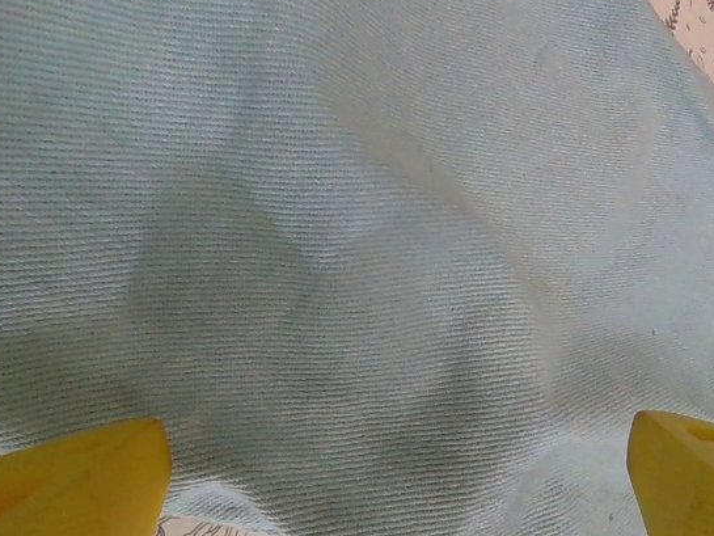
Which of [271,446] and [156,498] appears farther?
[271,446]

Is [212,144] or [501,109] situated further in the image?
[501,109]

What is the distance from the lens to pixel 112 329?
0.108 m

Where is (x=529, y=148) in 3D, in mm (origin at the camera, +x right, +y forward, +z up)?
(63, 182, 44)

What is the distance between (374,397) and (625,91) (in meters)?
0.174

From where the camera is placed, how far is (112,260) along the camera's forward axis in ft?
0.356

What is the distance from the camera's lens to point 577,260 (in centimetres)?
19.3

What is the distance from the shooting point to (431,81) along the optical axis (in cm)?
16.2

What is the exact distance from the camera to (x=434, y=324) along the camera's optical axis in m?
0.135

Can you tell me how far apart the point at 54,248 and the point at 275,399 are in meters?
0.056

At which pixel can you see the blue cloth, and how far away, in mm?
(355, 227), 129 mm

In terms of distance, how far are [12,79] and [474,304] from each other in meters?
0.116

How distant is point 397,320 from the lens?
13.1 centimetres

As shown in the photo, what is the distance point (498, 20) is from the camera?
17.7cm

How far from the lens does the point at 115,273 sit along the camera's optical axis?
0.358 feet

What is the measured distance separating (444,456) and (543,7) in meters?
0.166

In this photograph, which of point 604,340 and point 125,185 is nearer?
point 125,185

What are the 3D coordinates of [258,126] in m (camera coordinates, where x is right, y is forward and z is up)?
(-0.023, 0.121, 0.033)
